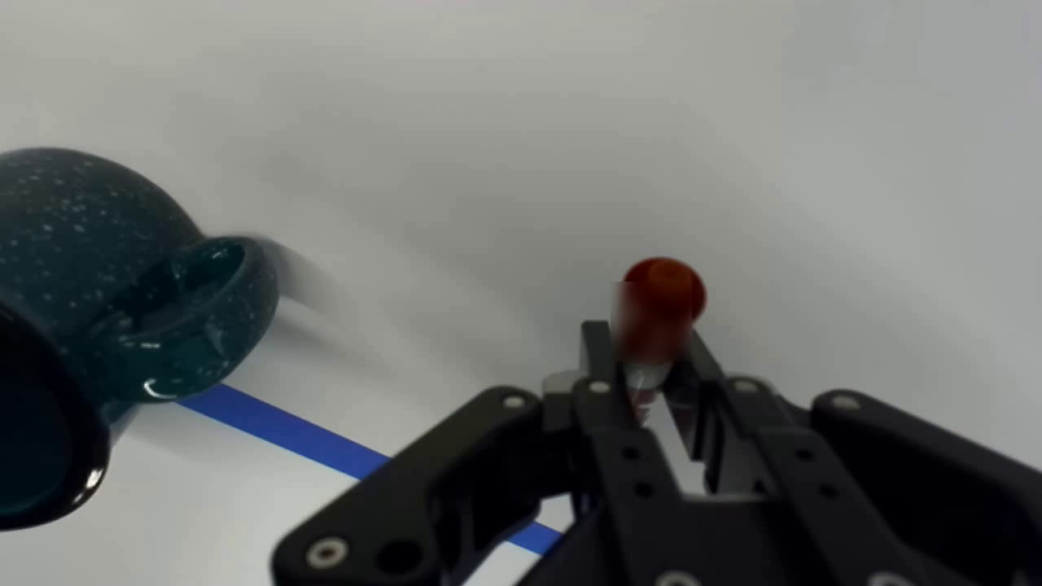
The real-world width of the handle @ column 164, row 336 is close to 6.8 centimeters.
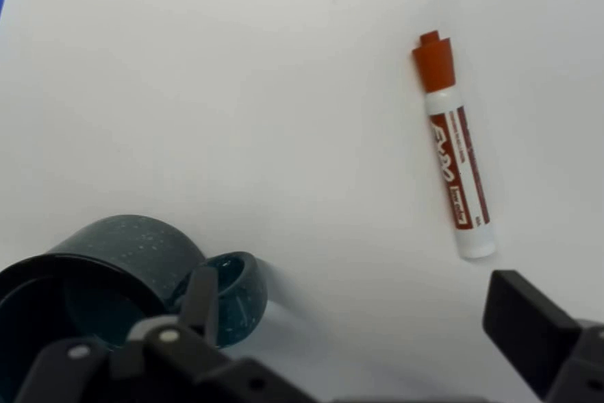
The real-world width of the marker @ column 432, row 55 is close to 1.8 centimeters.
